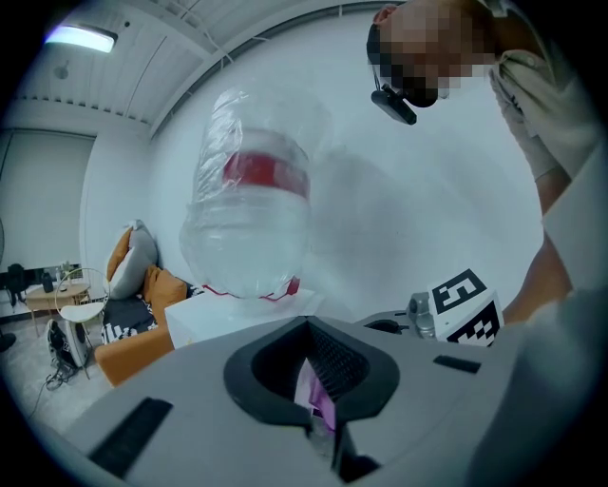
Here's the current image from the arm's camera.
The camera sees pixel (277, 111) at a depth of 8.6 in.
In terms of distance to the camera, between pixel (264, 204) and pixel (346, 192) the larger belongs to pixel (346, 192).
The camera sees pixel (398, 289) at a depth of 15.6 in.
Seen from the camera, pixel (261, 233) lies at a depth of 9.1 in.
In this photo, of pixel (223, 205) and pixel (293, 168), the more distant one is pixel (293, 168).
